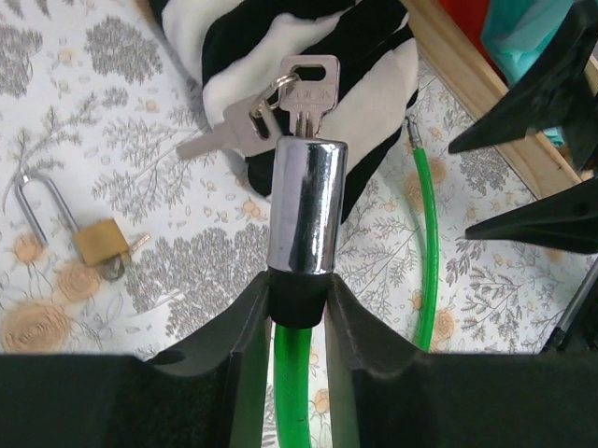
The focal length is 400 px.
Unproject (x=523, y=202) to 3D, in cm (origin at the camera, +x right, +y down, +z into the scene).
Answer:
(29.0, -2.8, 51.1)

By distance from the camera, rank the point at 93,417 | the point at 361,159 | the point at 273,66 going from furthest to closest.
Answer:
the point at 361,159 > the point at 273,66 > the point at 93,417

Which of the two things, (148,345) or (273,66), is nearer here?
(148,345)

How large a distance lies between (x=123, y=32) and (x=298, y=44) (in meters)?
0.150

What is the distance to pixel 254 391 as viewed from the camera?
9.7 cm

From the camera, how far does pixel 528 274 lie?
48.0cm

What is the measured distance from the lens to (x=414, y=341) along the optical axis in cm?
38.8

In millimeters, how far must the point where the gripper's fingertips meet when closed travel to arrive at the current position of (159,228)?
200

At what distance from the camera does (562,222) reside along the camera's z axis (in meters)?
0.244

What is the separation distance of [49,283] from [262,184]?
17.1 cm

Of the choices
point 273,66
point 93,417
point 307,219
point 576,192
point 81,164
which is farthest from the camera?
point 273,66

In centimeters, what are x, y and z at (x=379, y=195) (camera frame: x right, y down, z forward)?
(8.4, -2.9, 41.5)

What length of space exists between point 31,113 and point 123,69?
0.262 feet

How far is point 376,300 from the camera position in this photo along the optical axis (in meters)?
0.381

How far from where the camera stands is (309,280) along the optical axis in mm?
122

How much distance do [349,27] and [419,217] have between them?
0.201 metres

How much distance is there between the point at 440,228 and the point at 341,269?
0.456 feet

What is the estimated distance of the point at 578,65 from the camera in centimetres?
22.9

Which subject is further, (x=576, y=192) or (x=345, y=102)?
(x=345, y=102)

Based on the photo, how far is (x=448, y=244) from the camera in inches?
17.24

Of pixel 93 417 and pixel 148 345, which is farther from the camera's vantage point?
pixel 148 345

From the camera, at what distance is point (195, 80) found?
0.346m

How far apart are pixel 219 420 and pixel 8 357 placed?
0.033 meters

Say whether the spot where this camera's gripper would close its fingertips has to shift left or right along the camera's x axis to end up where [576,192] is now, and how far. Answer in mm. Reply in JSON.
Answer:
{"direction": "right", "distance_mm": 151}

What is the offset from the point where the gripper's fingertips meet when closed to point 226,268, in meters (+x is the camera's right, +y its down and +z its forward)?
(-0.059, 0.016, 0.181)

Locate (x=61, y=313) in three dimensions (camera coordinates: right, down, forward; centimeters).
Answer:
(-16.2, 6.1, 27.5)

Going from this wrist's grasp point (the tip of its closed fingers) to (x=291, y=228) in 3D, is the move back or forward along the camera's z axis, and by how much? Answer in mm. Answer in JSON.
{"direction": "back", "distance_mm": 28}
